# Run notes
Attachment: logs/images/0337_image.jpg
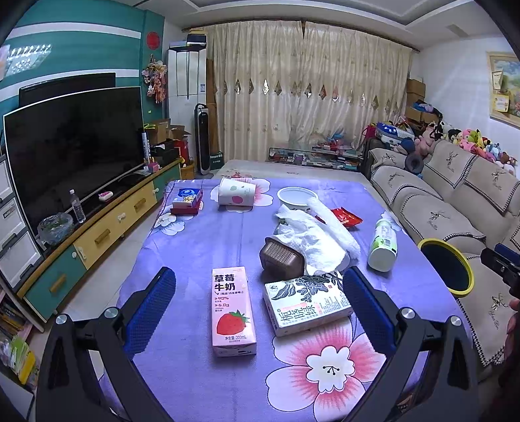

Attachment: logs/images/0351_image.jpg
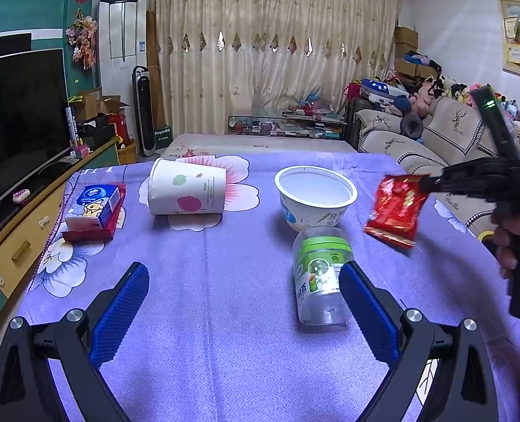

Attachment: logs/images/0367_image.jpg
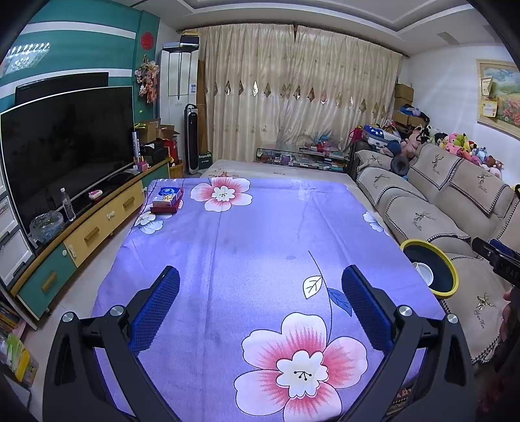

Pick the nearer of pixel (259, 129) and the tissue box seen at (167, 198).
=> The tissue box seen at (167, 198).
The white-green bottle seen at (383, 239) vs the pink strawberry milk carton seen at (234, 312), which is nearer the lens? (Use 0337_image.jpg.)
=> Should be the pink strawberry milk carton.
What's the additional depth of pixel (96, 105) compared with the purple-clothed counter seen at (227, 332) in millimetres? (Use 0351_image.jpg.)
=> 1346 mm farther.
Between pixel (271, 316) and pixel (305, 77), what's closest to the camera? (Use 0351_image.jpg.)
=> Pixel (271, 316) sits closer.
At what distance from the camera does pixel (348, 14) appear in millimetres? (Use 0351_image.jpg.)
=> 1914 mm from the camera.
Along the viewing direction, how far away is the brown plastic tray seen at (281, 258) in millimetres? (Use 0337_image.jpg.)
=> The camera is 293 mm from the brown plastic tray seen at (281, 258).
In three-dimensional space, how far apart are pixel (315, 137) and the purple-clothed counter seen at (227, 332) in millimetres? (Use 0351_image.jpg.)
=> I'd say 2460 mm.
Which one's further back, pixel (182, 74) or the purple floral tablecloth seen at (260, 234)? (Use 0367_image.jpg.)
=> Pixel (182, 74).
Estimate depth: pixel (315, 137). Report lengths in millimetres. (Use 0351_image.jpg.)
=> It's about 2385 mm away.
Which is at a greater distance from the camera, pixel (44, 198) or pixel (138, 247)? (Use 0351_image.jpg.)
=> Pixel (44, 198) is farther.
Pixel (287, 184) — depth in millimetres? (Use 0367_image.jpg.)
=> The depth is 581 mm.
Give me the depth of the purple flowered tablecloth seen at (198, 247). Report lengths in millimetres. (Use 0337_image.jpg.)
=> 393 mm from the camera.
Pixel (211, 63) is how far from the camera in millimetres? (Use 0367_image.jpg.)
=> Somewhere near 2289 mm.
